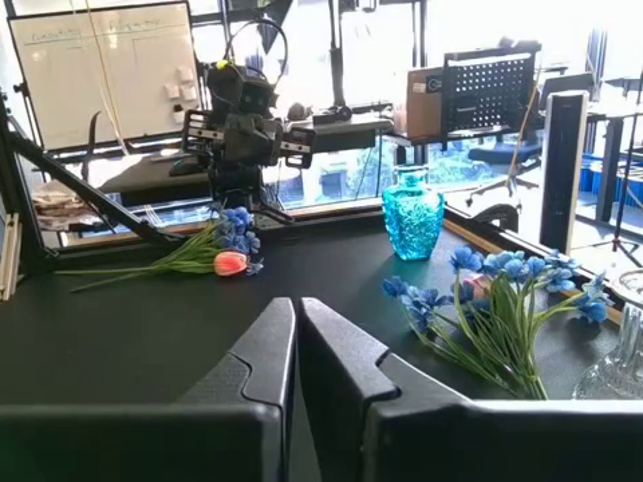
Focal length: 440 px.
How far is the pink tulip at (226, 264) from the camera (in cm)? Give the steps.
True size ≈ 4.7 cm
Edge pixels: (213, 264), (247, 264)
Size in the image = 247 − 213 = 34 px
Distance from the camera = focal length × true size / size in the image = 440 × 4.7 / 34 = 60.8 cm
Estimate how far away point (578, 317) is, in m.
0.424
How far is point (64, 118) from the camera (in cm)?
307.4
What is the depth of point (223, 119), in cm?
62.5
